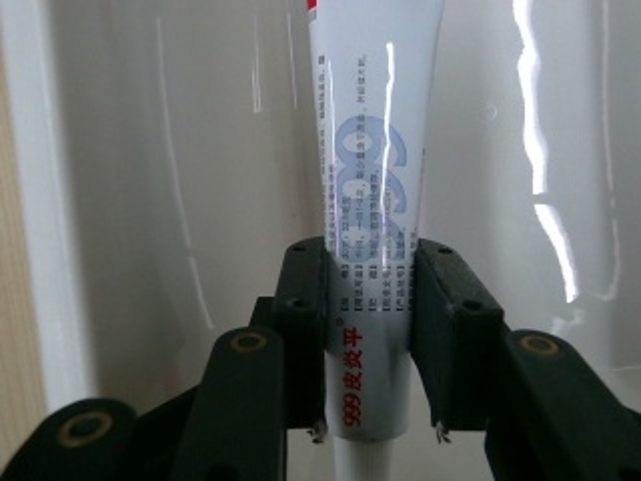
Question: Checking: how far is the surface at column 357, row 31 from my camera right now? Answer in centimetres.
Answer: 8.2 centimeters

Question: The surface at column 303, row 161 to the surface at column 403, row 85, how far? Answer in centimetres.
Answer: 9.8 centimeters

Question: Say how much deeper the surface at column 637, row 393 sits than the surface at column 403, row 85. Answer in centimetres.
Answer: 8.6 centimeters

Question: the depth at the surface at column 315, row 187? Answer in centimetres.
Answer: 17.9 centimeters

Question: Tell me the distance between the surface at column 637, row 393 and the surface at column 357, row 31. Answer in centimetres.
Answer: 17.9 centimeters

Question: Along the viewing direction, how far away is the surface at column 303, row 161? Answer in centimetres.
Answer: 17.9 centimeters

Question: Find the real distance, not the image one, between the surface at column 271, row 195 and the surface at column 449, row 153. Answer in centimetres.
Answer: 7.4 centimeters

